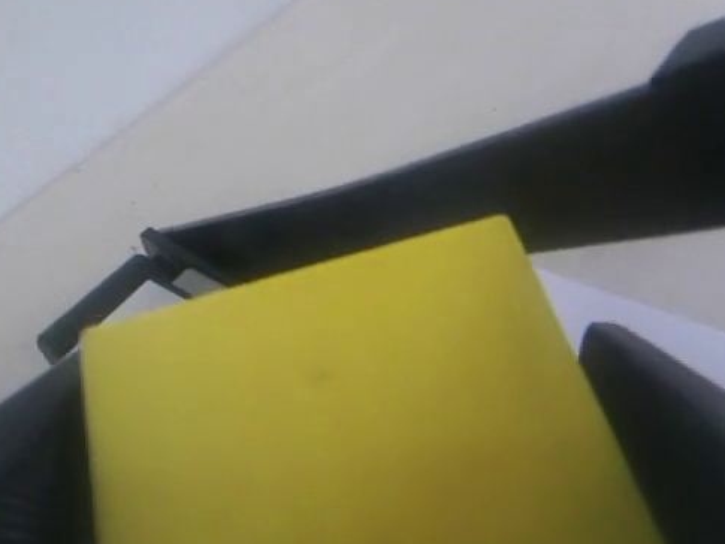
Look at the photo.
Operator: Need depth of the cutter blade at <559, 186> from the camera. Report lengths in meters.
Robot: 0.124 m
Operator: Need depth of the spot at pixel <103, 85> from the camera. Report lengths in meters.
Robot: 0.349 m
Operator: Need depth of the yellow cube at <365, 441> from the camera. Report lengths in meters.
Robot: 0.086 m
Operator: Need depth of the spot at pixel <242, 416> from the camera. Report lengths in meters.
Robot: 0.090 m
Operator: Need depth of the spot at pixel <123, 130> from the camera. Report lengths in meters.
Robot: 0.365 m
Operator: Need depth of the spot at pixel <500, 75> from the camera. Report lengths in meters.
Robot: 0.338 m
